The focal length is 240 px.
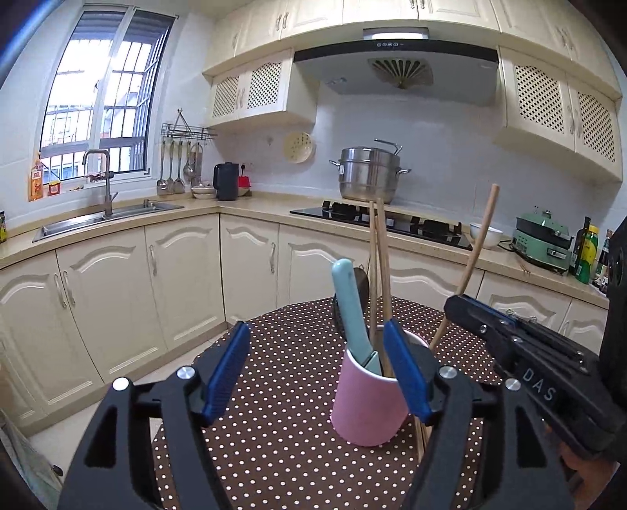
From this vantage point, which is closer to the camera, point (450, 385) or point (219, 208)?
point (450, 385)

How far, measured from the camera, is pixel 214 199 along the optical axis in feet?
4.66

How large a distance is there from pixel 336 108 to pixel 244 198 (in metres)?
0.85

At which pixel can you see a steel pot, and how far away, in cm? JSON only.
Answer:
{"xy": [370, 173], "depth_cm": 95.5}

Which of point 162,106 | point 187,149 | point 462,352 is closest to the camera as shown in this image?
point 462,352

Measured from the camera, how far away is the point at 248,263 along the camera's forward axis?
1.14m

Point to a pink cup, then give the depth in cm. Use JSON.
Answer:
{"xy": [370, 407], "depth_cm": 17.3}

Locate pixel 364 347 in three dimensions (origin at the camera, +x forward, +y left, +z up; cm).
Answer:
(18.9, -4.0, -6.9)

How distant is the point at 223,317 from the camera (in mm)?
1372

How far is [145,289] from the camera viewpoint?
882mm

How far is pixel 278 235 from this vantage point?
1007 mm

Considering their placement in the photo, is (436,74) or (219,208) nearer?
(436,74)

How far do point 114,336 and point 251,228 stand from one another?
826mm

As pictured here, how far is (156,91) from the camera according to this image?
1046 mm

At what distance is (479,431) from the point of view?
187 millimetres

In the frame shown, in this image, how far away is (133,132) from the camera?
110.3 centimetres

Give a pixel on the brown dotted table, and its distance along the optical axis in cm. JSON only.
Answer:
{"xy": [282, 431], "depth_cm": 20.6}

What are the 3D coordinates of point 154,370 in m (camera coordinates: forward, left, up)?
(0.962, 0.831, -0.556)

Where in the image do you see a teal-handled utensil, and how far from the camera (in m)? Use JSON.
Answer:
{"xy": [351, 309], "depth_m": 0.187}

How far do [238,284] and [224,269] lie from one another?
12.2cm

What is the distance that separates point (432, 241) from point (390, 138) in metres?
0.75

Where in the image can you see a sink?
(105,218)
